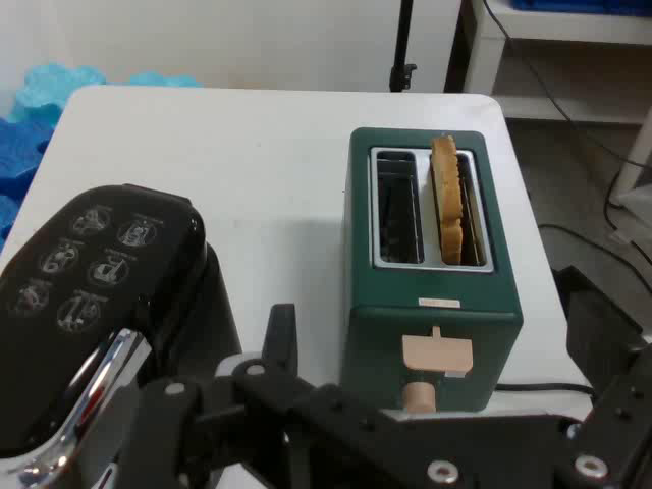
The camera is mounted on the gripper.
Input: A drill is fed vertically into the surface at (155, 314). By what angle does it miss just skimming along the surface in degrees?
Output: ~13 degrees
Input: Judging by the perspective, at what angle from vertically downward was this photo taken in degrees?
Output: ~41 degrees
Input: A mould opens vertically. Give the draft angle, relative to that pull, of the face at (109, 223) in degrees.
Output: ~89 degrees
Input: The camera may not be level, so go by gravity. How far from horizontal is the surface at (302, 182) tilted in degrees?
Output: ~0 degrees
